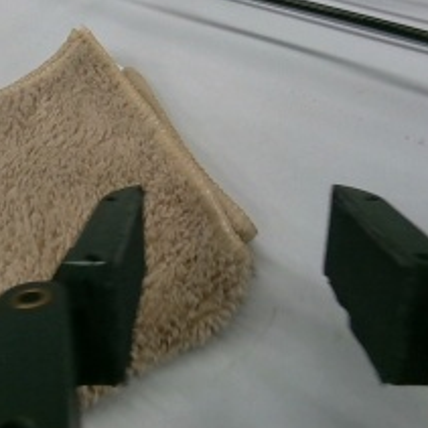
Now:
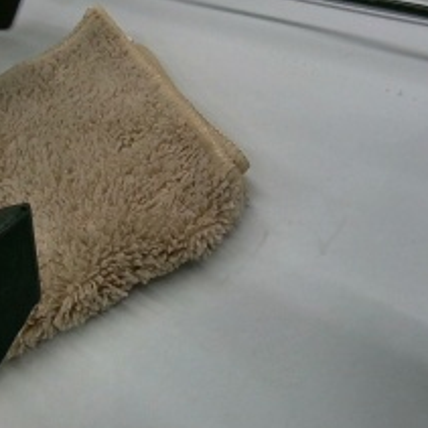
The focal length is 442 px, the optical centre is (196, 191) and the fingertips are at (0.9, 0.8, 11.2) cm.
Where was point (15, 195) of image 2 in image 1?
out of view
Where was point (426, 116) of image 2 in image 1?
out of view
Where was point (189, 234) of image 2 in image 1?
[191, 322]
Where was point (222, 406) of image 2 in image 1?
out of view
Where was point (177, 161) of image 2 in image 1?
[176, 227]
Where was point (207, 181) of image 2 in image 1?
[212, 262]
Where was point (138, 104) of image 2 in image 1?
[132, 154]
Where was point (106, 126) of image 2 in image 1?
[95, 180]
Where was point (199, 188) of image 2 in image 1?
[202, 266]
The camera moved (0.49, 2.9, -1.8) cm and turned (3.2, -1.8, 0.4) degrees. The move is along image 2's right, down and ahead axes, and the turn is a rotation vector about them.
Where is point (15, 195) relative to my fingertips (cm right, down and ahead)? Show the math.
Match in image 1: out of view, so can't triangulate
Estimated depth ≈ 15.6 cm
Right of the camera = (x - centre x) · depth / focal length = (15 - 196) · 15.6 / 442 = -6.4 cm
Down from the camera = (y - centre y) · depth / focal length = (195 - 191) · 15.6 / 442 = 0.1 cm
Offset = (right, down, depth) - fingertips = (-6.4, 0.1, 15.6) - (0.9, 0.8, 11.2) = (-7.3, -0.7, 4.4) cm
Between the fingers? no
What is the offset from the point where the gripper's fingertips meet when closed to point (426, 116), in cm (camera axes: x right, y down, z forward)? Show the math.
Match in image 1: out of view, so can't triangulate
Estimated depth ≈ 16.2 cm
Right of the camera = (x - centre x) · depth / focal length = (426 - 196) · 16.2 / 442 = 8.4 cm
Down from the camera = (y - centre y) · depth / focal length = (116 - 191) · 16.2 / 442 = -2.7 cm
Offset = (right, down, depth) - fingertips = (8.4, -2.7, 16.2) - (0.9, 0.8, 11.2) = (7.5, -3.5, 5.0) cm
Between the fingers? no
